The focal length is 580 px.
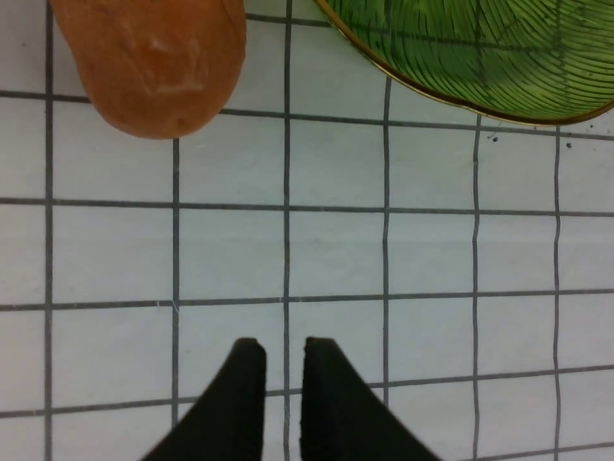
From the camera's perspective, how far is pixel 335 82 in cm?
25.9

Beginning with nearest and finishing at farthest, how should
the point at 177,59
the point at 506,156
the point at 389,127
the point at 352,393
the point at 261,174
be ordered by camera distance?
the point at 352,393, the point at 177,59, the point at 261,174, the point at 389,127, the point at 506,156

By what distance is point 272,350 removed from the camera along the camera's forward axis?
0.251m

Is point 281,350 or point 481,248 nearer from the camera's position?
point 281,350

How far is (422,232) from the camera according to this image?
276 mm

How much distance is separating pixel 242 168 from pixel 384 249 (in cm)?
7.6

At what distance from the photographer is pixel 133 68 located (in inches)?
7.05

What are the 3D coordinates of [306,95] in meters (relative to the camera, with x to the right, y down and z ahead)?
(-0.001, -0.059, 0.255)

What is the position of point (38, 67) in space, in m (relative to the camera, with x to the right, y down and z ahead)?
(-0.102, -0.062, 0.216)

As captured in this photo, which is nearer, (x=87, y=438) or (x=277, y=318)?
(x=87, y=438)

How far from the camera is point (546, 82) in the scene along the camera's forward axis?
0.943 feet

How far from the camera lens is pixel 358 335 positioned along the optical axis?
0.265m

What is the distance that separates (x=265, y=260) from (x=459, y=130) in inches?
4.50

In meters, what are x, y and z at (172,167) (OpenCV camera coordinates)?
(-0.055, -0.026, 0.234)

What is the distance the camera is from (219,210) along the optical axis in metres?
0.241

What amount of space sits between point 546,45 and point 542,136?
0.044 m

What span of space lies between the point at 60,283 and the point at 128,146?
60 mm

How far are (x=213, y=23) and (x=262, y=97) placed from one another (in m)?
0.064

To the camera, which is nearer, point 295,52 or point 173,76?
point 173,76

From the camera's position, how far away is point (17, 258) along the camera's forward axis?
21.4 cm

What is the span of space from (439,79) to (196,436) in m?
0.222

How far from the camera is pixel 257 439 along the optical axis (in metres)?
0.085

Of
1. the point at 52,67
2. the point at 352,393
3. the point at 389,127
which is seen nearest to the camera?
the point at 352,393
